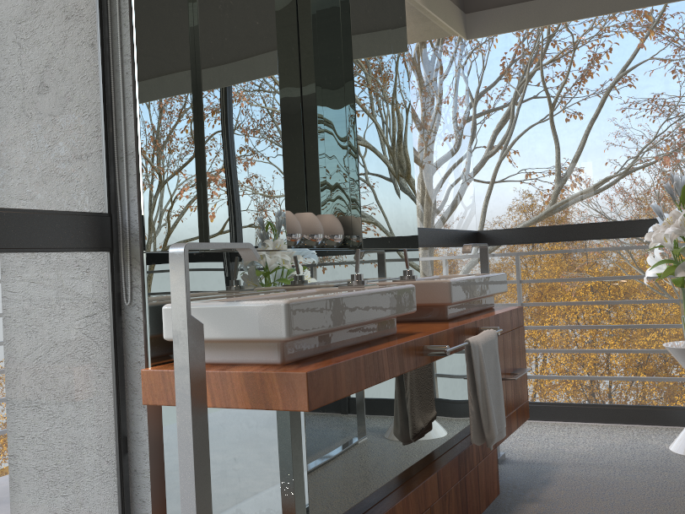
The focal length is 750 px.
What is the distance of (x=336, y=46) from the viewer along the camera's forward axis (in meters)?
2.90

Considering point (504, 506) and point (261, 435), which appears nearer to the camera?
point (261, 435)

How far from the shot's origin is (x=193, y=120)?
6.62 ft

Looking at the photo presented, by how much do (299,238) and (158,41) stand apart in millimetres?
854

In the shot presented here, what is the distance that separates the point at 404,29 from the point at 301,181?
980 millimetres

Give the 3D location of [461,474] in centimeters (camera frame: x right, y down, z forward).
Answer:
(38, 69, 238)

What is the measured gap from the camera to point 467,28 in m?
4.26

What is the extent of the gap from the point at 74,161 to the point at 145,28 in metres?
4.18

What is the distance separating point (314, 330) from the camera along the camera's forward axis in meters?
1.72

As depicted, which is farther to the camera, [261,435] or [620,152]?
[620,152]

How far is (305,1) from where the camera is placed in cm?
296

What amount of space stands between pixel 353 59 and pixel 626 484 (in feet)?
6.50

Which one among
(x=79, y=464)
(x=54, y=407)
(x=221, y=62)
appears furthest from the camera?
(x=54, y=407)

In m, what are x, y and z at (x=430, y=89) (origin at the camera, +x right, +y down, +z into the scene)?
(1.81, -3.43, 15.26)

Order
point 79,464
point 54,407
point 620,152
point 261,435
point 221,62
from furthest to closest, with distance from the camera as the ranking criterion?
point 620,152, point 54,407, point 79,464, point 221,62, point 261,435

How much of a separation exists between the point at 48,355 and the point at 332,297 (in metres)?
4.28

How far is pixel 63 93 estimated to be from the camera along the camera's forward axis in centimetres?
588

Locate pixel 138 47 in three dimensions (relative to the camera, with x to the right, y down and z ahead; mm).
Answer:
(-498, -512, 1842)

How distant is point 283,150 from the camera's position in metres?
2.83

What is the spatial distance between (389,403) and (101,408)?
364 centimetres

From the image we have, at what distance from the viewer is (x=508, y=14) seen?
415cm

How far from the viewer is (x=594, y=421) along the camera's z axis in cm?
401
